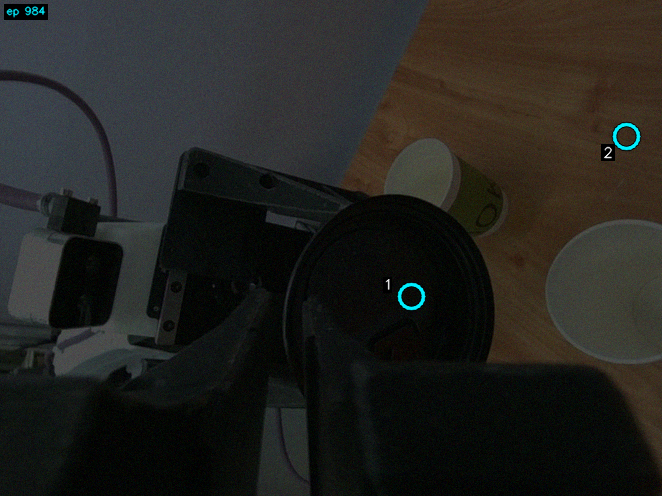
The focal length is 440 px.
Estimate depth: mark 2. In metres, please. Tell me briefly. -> Its depth is about 0.401 m.
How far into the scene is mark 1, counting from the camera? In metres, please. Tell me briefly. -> 0.190 m from the camera.
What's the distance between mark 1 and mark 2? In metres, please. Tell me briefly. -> Roughly 0.330 m in a straight line.
